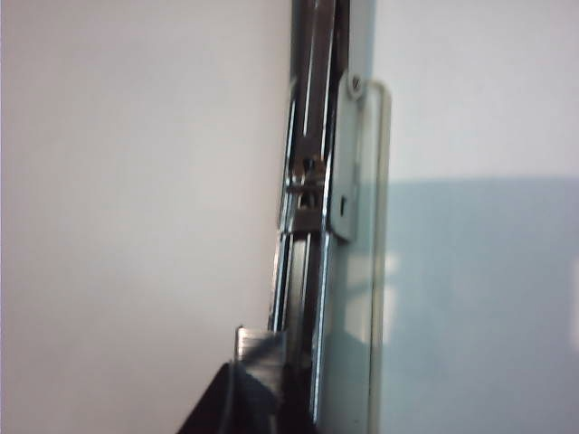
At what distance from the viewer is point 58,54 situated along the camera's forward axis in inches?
8.98

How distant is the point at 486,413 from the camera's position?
0.391ft

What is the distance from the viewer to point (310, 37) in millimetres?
132

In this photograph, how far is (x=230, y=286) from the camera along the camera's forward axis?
160 millimetres

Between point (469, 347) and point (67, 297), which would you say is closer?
point (469, 347)

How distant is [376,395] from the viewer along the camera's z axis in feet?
0.430

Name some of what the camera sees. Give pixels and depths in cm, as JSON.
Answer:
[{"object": "staples", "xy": [260, 347], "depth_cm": 9.5}]

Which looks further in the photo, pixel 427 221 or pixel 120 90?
pixel 120 90

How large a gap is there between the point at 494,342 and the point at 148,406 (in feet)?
0.431

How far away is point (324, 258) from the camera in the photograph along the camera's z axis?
0.121m

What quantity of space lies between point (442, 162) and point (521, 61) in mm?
39

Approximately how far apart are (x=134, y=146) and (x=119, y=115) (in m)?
0.021

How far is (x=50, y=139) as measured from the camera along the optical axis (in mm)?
219

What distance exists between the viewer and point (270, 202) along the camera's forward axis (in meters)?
0.159

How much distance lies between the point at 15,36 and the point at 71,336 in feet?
0.615

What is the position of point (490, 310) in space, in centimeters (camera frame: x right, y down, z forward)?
(5.8, 2.8, 12.3)

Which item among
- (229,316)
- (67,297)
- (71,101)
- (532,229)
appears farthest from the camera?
(71,101)

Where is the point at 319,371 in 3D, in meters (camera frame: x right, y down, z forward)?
(0.007, 0.043, 0.114)
